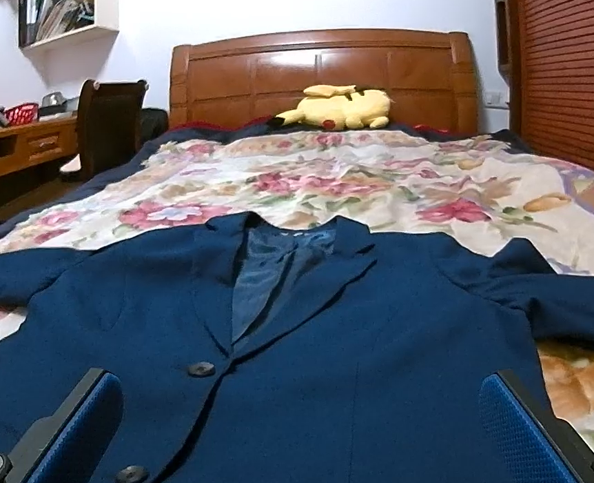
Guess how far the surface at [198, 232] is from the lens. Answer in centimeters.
Approximately 51.7 centimeters
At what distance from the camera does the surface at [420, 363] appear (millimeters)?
Approximately 283 millimeters
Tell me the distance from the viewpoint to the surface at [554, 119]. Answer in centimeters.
Approximately 115.3 centimeters
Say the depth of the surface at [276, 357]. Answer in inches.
Approximately 12.1 inches
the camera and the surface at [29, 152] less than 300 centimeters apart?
Yes
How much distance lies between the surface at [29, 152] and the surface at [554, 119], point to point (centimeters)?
Approximately 188.7 centimeters
